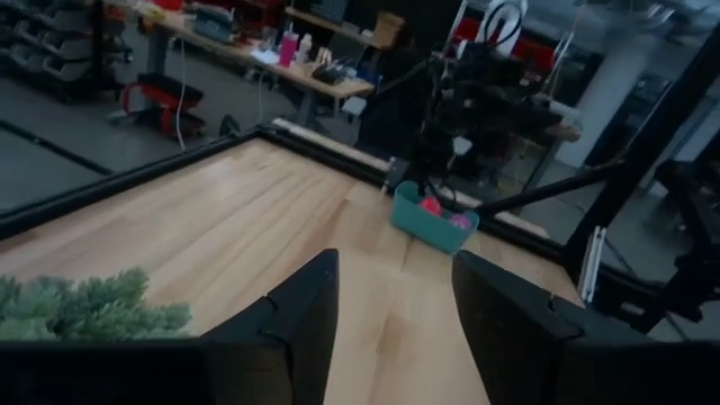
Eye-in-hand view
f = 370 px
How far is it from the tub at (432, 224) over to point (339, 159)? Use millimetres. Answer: ~306mm
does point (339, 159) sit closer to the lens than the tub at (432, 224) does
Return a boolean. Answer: False
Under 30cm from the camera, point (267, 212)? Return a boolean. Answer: False
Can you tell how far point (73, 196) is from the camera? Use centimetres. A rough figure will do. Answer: The depth is 42cm.
